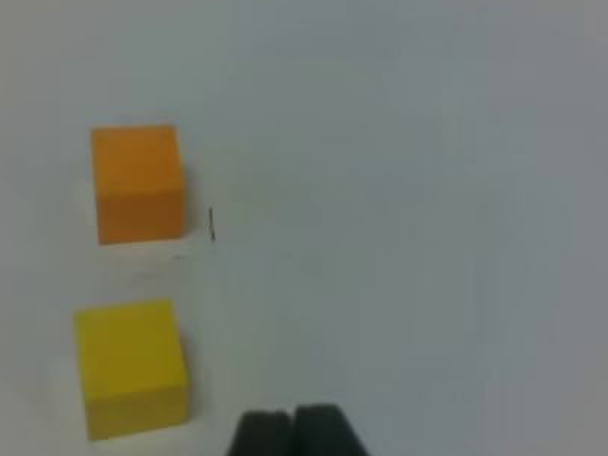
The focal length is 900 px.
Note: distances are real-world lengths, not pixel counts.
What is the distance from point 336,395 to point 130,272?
0.377 ft

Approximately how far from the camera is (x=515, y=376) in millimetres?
432

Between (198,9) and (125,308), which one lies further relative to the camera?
(198,9)

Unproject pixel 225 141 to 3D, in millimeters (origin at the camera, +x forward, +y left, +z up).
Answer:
(496, 43, 48)

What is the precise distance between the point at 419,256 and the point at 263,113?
0.12 metres

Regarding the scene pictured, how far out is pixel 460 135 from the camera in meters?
0.53

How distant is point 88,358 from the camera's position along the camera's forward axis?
14.03 inches

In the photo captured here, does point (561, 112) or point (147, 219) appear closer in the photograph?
point (147, 219)

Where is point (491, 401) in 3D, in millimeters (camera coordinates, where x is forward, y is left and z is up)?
(421, -85, -80)

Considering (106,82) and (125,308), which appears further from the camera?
(106,82)

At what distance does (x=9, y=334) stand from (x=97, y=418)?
2.80 inches

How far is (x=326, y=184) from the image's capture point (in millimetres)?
489

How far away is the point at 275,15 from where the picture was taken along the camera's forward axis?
57.1cm

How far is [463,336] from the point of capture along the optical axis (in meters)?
0.44

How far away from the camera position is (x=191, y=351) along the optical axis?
412mm

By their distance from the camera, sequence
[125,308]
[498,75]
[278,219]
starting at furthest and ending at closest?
[498,75] > [278,219] > [125,308]

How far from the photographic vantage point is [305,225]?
1.538 ft

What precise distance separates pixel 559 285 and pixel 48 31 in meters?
0.32

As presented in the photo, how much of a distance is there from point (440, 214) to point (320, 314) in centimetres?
9.6

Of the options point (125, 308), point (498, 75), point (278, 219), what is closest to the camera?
point (125, 308)

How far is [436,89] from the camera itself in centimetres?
55.0

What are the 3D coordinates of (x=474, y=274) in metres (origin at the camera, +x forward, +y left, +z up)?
(0.466, -0.087, -0.023)

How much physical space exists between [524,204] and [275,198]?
13.7cm
